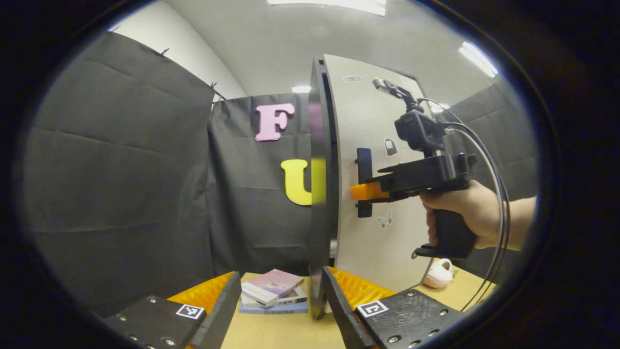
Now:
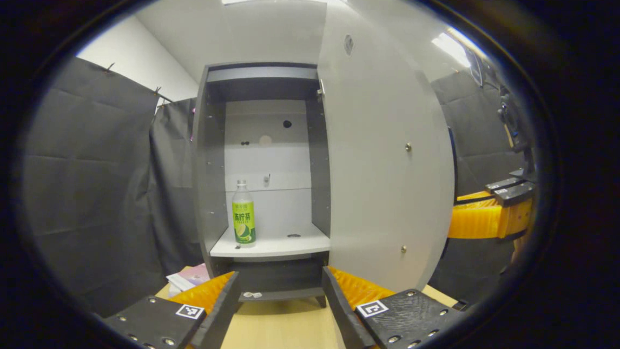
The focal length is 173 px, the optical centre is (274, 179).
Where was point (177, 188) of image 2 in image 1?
[242, 188]
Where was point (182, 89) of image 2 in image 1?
[233, 91]
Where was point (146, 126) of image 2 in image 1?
[203, 120]
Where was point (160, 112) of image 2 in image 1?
[218, 108]
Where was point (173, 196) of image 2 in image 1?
[237, 197]
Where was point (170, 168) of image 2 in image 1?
[234, 166]
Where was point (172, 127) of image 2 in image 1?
[233, 124]
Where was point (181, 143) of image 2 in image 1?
[245, 142]
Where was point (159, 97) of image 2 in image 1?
[215, 93]
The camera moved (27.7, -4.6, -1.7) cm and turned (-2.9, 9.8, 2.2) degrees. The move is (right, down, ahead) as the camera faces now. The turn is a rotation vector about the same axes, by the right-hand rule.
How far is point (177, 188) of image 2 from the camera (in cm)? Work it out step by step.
Match in image 1: (242, 188)
Lens distortion: too large to triangulate
Estimated depth ≈ 102.8 cm
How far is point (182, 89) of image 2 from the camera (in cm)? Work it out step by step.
Match in image 1: (233, 91)
Lens distortion: too large to triangulate
Estimated depth ≈ 200.2 cm
